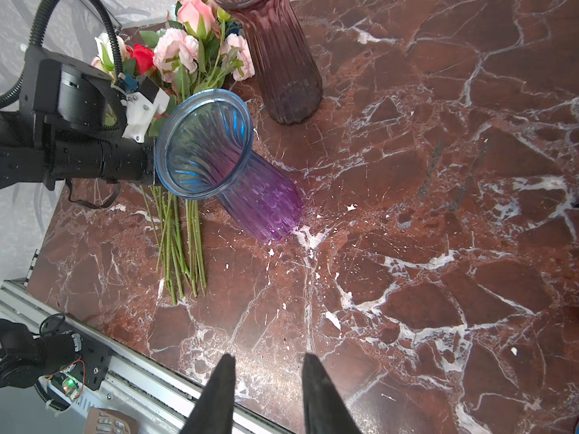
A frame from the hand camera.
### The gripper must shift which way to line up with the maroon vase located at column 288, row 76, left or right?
right

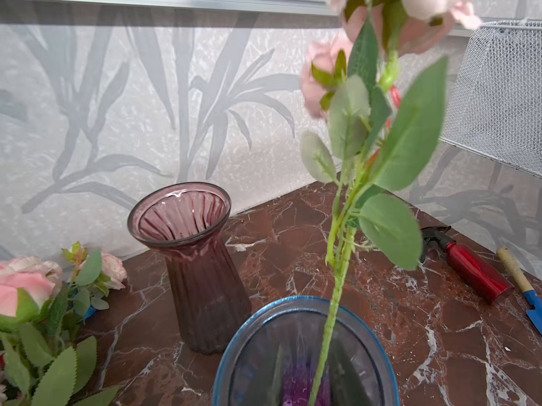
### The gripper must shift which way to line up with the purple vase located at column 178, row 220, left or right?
left

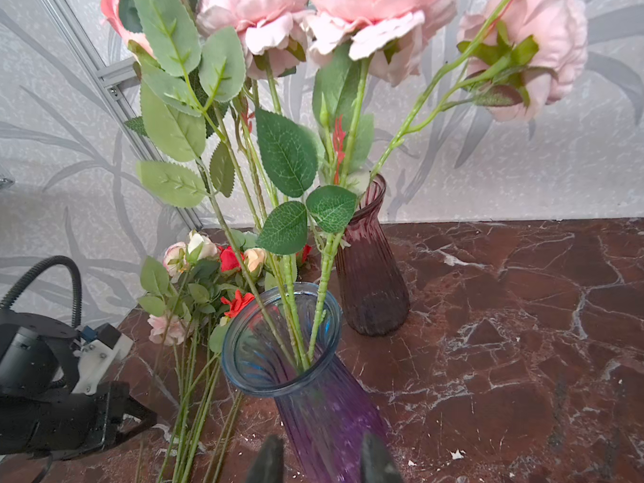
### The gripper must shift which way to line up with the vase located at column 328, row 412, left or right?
right

